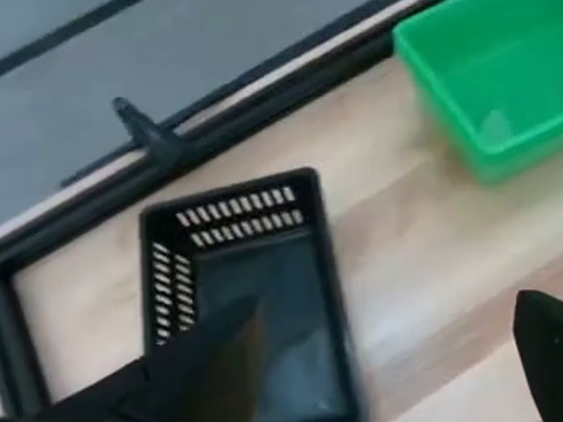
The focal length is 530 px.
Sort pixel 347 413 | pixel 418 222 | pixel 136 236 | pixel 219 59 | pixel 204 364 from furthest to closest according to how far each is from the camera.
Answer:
pixel 219 59 → pixel 136 236 → pixel 418 222 → pixel 347 413 → pixel 204 364

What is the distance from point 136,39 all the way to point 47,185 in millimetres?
536

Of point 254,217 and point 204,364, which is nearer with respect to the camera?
point 204,364

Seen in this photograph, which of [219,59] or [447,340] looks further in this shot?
[219,59]

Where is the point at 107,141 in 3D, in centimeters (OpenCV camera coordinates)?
(-48.5, -19.5, 154.8)

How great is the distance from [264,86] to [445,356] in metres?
0.234

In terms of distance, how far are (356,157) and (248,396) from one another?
300 millimetres

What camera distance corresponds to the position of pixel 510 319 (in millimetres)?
307

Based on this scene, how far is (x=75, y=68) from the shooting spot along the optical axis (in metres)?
1.706

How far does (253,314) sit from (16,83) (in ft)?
6.144

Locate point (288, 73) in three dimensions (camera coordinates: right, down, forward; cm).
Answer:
(0.7, -10.5, 40.6)

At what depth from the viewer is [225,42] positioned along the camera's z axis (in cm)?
161.5

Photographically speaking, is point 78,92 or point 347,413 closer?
point 347,413

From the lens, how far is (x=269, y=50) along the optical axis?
155.9cm

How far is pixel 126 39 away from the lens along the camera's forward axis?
1.717 meters

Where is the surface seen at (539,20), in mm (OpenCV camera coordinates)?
(185, -138, 360)

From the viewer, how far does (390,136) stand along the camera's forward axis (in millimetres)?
381

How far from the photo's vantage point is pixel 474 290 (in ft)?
1.049

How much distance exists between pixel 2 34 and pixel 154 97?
65.3cm

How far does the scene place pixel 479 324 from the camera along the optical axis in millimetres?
310

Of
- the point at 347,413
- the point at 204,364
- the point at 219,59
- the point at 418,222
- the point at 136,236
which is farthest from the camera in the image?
the point at 219,59

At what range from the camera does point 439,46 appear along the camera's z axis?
351mm

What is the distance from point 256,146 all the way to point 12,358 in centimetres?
21.9
